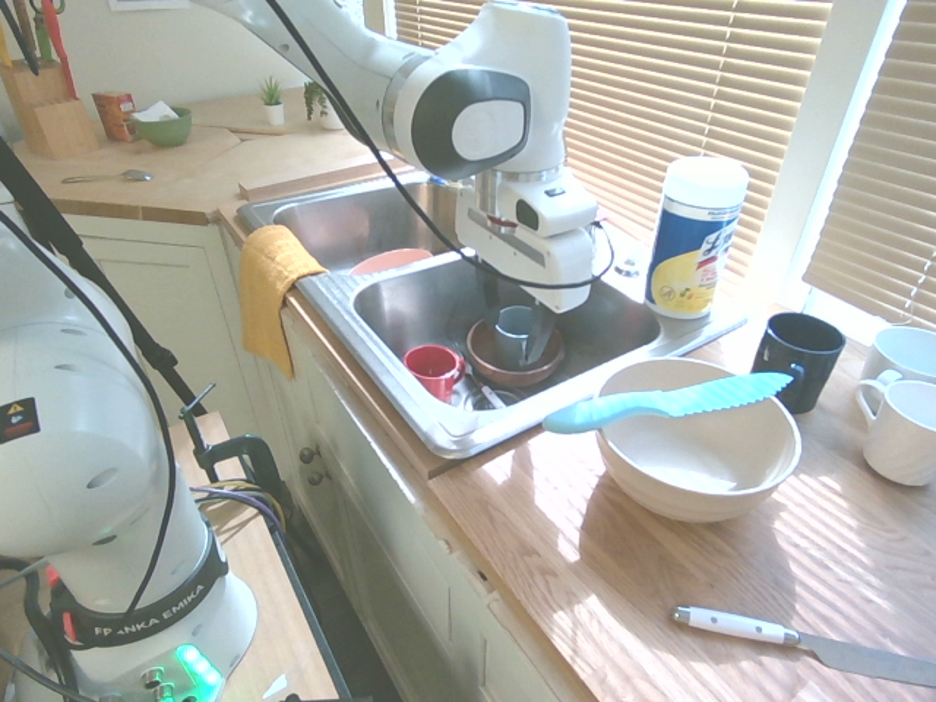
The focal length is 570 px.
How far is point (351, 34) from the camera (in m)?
0.480
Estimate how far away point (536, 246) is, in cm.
55.4
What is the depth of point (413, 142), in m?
0.446
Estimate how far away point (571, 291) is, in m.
0.543
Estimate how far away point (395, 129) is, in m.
0.459
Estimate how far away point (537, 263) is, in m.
0.557
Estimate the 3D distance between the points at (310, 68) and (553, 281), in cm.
27.7
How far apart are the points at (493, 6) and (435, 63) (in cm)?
7.4
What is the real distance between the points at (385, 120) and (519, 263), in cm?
19.4
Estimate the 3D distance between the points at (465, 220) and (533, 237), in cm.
14.4
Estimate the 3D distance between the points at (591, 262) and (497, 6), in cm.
22.8
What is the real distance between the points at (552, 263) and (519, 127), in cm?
12.2
